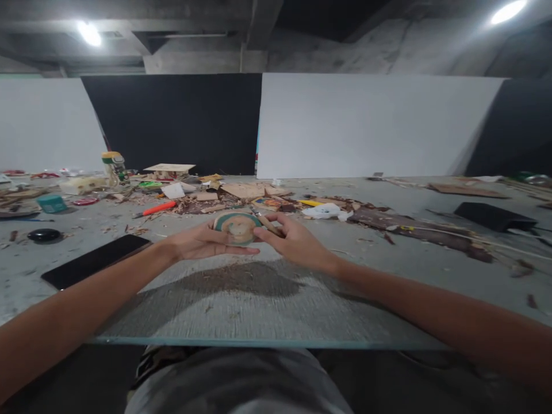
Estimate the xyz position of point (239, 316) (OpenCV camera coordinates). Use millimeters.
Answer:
(-47, 189, 234)

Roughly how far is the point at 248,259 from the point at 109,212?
48.1 cm

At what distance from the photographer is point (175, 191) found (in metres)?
0.623

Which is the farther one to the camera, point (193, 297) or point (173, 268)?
point (173, 268)

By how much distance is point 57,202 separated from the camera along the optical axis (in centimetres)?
41.8

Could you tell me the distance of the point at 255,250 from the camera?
0.275m

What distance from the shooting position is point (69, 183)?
550mm

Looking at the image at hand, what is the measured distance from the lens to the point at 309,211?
1.923ft

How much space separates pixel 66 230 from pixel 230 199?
1.570 ft

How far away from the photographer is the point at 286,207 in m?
0.581

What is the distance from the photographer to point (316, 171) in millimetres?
1093

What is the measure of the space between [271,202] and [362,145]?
31.90 inches

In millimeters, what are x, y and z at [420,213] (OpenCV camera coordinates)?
(415, 25, 674)

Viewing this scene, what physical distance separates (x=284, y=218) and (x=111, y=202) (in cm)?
63.2

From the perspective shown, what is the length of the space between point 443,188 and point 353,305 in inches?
38.43

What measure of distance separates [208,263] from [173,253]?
0.095 metres

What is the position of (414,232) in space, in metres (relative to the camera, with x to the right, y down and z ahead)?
(0.316, 0.079, 0.530)

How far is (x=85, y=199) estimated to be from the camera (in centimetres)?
51.2

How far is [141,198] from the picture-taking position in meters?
0.588
